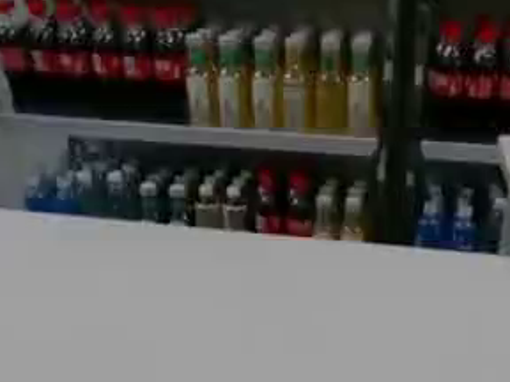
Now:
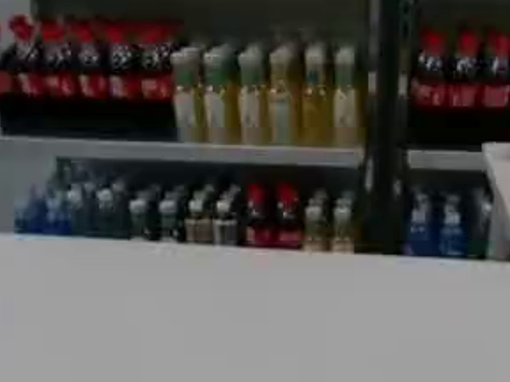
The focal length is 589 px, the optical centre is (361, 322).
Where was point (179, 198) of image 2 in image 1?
[189, 182]
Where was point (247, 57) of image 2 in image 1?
[261, 41]
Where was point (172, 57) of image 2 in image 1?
[187, 39]
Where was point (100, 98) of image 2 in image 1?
[112, 78]
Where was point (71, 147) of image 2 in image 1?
[83, 127]
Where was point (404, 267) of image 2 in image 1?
[414, 259]
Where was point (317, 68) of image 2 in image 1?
[333, 54]
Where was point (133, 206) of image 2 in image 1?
[143, 188]
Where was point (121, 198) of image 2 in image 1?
[131, 180]
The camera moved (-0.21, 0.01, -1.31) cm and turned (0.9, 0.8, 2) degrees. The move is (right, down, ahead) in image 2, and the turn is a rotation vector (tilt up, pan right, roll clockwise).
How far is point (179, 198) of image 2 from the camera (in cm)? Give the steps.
In image 1: (189, 182)
Lens distortion: small
Corrected for the turn = (189, 182) rotated by (-0.9, -0.8, -2) degrees = (176, 197)
Parallax in x = 176 - 179 = -3 px, too small to triangulate
Depth by eye ≈ 148.1 cm
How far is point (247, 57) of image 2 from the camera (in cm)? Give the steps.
In image 1: (261, 41)
Lens distortion: small
Corrected for the turn = (261, 41) rotated by (-0.9, -0.8, -2) degrees = (244, 55)
Parallax in x = 244 - 247 = -3 px, too small to triangulate
Depth by eye ≈ 127.8 cm
